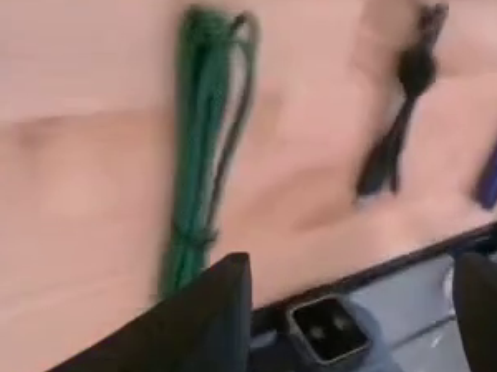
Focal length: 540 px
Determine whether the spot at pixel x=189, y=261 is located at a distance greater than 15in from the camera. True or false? false
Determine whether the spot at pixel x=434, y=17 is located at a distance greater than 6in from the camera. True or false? true
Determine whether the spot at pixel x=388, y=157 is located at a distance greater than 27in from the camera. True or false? false
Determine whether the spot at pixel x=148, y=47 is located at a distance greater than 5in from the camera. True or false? true
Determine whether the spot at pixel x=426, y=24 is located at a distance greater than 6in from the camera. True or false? true
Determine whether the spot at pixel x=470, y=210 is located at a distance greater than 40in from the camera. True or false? false
